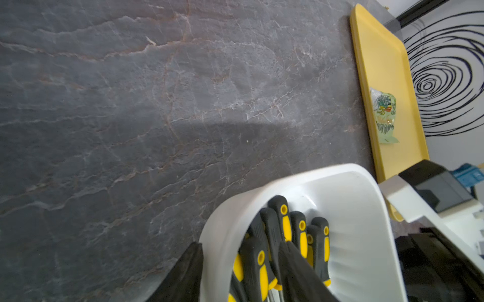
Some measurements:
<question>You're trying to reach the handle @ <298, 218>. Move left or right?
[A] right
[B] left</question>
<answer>A</answer>
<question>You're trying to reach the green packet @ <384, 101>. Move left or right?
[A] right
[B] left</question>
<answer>A</answer>
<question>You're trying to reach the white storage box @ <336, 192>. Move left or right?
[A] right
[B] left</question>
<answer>A</answer>
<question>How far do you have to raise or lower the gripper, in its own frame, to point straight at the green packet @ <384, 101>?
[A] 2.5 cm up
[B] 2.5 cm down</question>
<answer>A</answer>
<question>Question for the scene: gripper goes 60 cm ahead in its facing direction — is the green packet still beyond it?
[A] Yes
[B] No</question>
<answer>B</answer>
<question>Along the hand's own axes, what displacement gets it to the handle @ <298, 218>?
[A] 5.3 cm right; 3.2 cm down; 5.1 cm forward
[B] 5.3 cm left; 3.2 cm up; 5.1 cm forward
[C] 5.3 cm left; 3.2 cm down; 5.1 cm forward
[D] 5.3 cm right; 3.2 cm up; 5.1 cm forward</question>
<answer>A</answer>
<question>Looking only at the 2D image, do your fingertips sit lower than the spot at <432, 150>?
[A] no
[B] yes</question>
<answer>B</answer>
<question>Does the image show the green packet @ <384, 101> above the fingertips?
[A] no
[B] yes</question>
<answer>B</answer>
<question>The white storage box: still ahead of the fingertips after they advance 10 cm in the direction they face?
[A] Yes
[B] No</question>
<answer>B</answer>
